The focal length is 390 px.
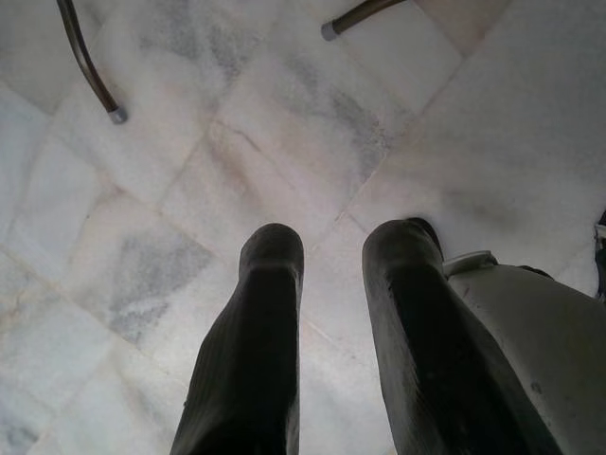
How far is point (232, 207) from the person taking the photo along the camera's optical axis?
647mm

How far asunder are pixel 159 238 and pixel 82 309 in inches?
8.43

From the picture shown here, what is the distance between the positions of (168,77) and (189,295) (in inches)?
14.62

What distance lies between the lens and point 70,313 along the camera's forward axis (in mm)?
727

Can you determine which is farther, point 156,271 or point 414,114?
point 156,271

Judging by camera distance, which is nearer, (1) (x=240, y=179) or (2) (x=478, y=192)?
(2) (x=478, y=192)

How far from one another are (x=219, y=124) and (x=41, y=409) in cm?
65.9

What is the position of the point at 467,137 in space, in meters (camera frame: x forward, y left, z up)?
(0.576, -0.239, 0.130)

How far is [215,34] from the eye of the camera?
629mm

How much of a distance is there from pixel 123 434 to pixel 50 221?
0.423m

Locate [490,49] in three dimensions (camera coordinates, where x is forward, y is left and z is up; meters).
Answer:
(0.562, -0.268, 0.255)

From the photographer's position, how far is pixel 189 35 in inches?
25.07

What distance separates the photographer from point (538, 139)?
0.561 meters

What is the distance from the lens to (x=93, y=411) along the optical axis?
29.07 inches

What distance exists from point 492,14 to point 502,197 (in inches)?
10.40

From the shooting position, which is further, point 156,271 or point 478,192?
point 156,271

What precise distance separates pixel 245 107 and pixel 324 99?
0.128 meters

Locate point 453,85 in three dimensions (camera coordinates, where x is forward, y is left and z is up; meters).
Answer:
(0.574, -0.217, 0.206)

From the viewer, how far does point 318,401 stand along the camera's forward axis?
2.150 ft

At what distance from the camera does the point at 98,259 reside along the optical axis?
703 mm

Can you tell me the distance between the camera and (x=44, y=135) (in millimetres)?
700
